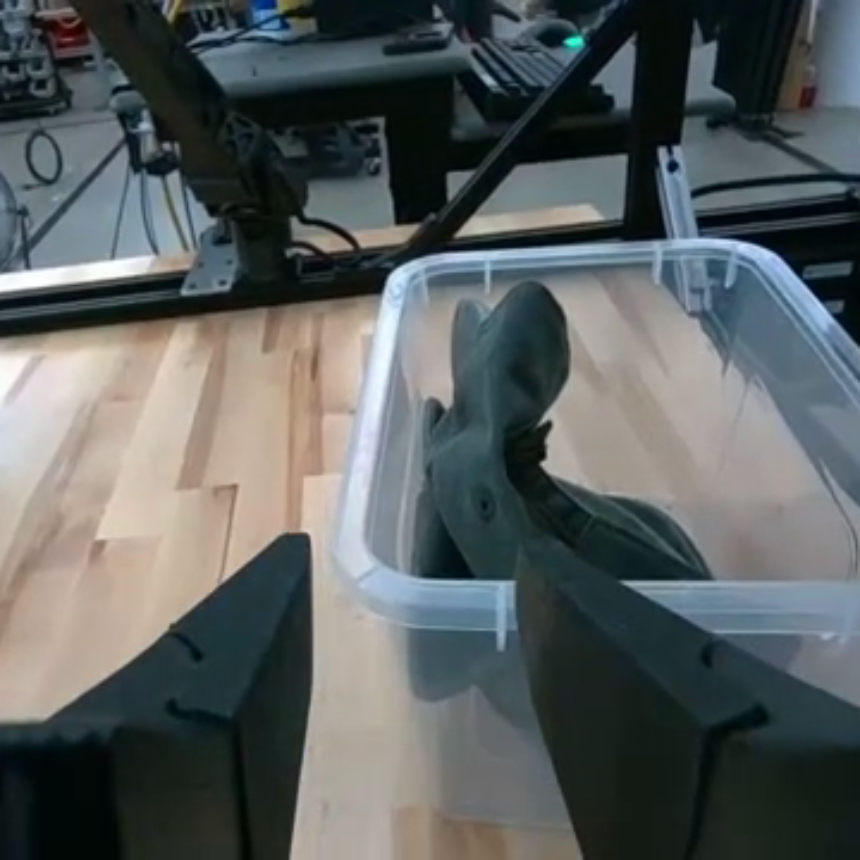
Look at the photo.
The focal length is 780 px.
- Align with the dark hat located at <524, 455>: left or right? Write "None" for anything that's not in the picture.
- That's right.
